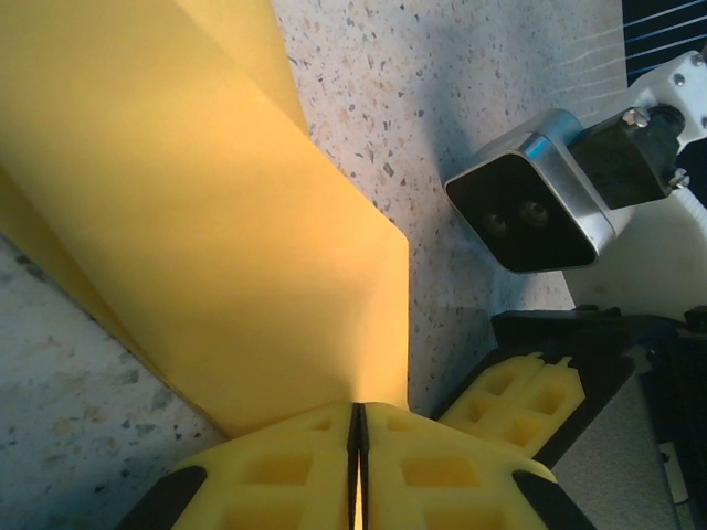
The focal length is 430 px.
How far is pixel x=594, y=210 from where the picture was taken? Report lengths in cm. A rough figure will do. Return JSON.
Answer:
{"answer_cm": 12}
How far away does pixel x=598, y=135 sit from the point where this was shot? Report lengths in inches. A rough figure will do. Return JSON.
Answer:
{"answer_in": 4}
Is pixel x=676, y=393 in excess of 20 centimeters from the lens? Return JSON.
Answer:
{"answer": false}
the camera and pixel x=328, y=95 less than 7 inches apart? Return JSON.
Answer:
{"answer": true}
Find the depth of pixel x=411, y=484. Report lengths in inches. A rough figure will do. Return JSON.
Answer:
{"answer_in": 3}
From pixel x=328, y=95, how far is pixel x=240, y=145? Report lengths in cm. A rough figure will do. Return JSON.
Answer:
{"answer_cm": 4}
